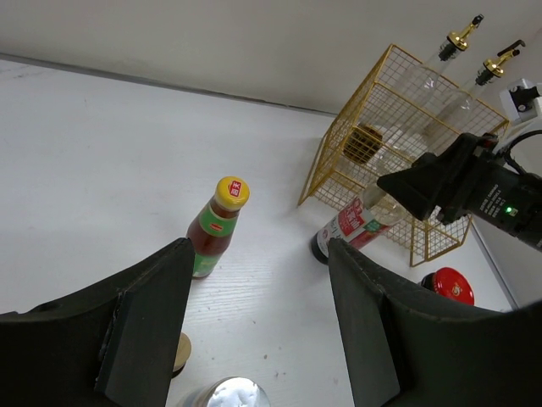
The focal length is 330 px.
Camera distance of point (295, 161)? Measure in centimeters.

I'd say 65.8 centimeters.

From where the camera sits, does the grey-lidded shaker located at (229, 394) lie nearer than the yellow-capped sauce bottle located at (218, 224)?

Yep

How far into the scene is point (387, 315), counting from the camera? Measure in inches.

2.9 inches or so.

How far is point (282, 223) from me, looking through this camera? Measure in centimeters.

56.4 centimeters from the camera.

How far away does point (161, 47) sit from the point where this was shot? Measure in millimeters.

About 581 millimeters.

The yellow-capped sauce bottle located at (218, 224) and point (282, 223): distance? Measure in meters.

~0.229 meters

